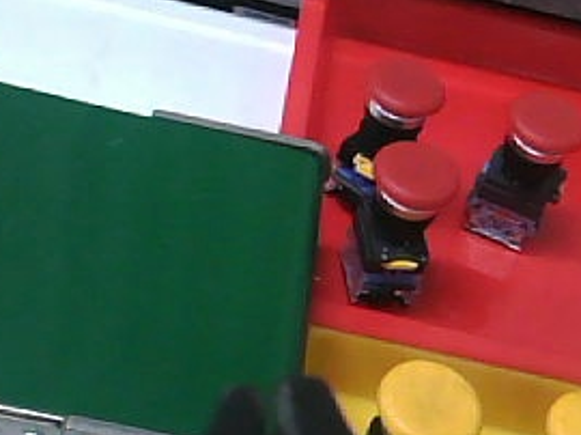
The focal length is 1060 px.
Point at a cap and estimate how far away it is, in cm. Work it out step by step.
Position in the image: (429, 405)
Opposite edges: (379, 411), (480, 411)
Span in pixels = 480 - 379 = 101 px
Physical span ~ 3.6 cm
Depth = focal length * physical span / span in pixels = 1060 * 3.6 / 101 = 37.8 cm
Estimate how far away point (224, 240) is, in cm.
41.4
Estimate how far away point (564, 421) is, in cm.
38.3
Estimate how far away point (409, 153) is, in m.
0.457
